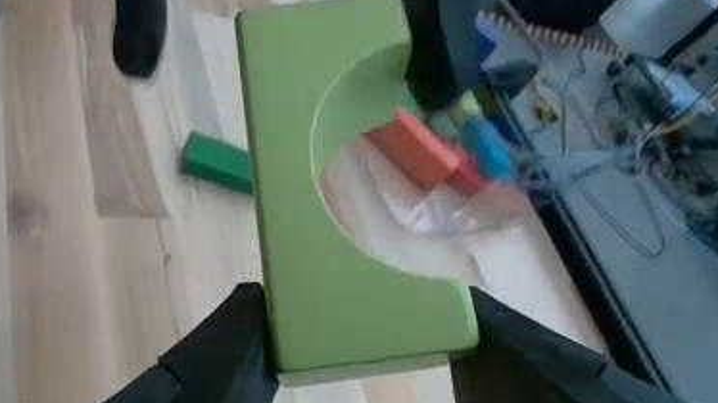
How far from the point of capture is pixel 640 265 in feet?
7.712

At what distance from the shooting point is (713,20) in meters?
3.445

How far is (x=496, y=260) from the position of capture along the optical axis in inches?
18.58

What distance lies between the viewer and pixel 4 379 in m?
0.250

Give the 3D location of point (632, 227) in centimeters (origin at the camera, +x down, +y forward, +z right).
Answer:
(10.0, 249.1, 104.4)

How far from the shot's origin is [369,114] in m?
0.124

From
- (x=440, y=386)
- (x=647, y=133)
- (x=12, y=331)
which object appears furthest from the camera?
(x=647, y=133)

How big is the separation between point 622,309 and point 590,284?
1.14 inches

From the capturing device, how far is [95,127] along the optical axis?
1.148 feet

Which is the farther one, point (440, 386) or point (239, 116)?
point (239, 116)

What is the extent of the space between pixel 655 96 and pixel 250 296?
333.5 cm

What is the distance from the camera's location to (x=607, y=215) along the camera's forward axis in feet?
8.021

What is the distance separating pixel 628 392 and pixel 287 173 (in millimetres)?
53

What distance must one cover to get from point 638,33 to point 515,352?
4.008 m

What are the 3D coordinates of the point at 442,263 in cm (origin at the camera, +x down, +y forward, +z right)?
(4.3, 43.9, 5.7)

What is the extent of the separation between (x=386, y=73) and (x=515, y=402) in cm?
6.2

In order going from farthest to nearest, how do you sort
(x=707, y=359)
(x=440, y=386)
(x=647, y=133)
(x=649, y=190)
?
(x=647, y=133) > (x=649, y=190) > (x=707, y=359) > (x=440, y=386)

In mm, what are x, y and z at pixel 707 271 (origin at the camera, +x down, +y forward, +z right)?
(279, 2589, 1375)

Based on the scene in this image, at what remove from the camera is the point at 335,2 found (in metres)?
0.105

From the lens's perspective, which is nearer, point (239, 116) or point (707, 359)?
point (239, 116)

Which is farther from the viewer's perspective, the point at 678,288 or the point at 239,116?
the point at 678,288

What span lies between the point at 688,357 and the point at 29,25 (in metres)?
2.283

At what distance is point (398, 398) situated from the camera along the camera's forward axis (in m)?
0.353
